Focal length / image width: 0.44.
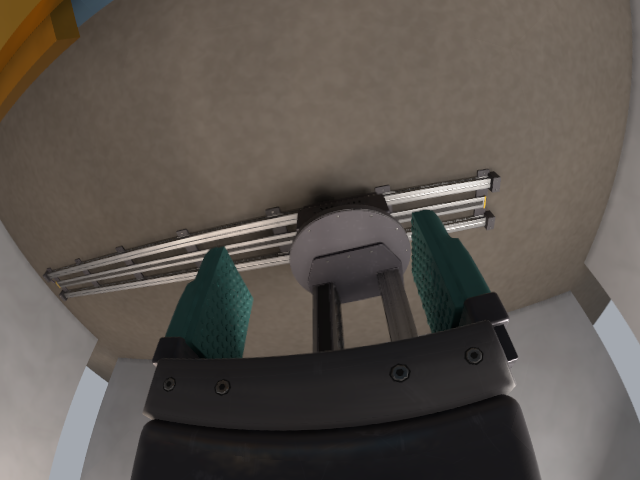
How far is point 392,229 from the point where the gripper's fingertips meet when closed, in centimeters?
80.9

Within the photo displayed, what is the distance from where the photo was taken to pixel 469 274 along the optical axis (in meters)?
0.08

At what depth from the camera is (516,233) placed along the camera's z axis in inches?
48.16

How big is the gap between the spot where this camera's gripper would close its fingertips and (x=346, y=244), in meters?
0.81

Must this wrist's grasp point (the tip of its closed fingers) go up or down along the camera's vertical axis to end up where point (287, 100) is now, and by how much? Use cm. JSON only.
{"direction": "up", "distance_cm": 47.8}

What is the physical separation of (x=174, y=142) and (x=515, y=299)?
2.13m

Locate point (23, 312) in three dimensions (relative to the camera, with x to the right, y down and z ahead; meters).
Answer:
(-2.161, 0.528, 1.183)

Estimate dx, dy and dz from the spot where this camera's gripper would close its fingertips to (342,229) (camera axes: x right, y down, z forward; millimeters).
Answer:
(71, -43, 770)

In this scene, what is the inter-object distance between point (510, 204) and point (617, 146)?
0.86 m

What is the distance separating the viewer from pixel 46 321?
54.40 inches

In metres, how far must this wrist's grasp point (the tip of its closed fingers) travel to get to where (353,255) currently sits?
0.83

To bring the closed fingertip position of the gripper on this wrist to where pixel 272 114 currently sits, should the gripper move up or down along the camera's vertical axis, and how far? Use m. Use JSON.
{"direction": "up", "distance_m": 0.440}

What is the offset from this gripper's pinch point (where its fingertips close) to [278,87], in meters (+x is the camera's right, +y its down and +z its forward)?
(-0.139, -0.516, 0.705)

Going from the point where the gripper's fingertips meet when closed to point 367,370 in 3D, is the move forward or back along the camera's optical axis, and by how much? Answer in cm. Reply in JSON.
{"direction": "back", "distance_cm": 7.2}

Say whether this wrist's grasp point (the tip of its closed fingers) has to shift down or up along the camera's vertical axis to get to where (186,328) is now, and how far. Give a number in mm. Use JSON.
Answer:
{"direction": "down", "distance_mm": 21}

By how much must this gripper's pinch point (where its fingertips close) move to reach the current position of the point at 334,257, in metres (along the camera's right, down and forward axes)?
(0.048, 0.050, 0.821)

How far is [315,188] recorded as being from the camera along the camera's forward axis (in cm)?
107.5

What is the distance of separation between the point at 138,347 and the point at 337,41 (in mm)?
2464

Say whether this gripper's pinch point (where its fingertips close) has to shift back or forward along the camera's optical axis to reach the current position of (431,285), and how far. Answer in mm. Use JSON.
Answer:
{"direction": "back", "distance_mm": 32}

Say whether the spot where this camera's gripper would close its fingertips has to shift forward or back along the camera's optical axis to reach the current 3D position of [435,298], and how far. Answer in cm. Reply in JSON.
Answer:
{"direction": "back", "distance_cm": 3.6}
